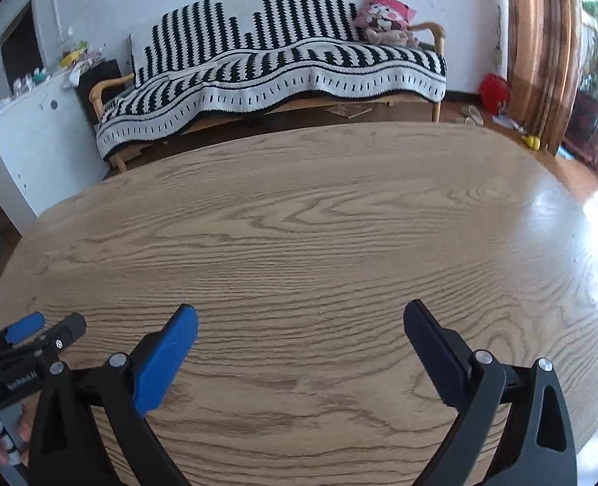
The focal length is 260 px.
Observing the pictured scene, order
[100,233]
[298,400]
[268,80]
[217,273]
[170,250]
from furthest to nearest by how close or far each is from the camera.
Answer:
[268,80]
[100,233]
[170,250]
[217,273]
[298,400]

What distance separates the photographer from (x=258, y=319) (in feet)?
0.624

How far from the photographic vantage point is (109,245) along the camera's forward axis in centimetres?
26.9

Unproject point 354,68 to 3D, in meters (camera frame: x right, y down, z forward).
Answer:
(0.211, -0.672, 0.798)

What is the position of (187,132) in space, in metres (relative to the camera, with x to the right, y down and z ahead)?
(-0.477, -0.466, 0.934)

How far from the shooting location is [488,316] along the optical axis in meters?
0.159

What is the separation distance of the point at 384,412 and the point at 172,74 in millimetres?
1383

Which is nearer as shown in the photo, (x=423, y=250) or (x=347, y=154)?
(x=423, y=250)

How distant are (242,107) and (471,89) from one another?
1937mm

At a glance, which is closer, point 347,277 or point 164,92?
point 347,277

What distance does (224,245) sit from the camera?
0.804 feet

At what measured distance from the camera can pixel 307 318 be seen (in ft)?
0.610

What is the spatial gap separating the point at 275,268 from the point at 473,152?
34.6 centimetres

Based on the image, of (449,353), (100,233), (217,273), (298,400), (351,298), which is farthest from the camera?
(100,233)

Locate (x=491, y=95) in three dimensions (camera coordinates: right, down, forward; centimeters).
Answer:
(159.1, -120.4, 138.1)

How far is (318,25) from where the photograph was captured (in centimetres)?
102.2

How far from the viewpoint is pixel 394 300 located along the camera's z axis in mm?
186

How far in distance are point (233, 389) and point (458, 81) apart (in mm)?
2325

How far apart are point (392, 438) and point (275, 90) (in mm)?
1022

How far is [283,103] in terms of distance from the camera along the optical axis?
887mm

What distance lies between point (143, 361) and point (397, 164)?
32.7cm

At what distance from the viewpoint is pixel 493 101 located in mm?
1388

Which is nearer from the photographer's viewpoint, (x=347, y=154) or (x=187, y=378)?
(x=187, y=378)
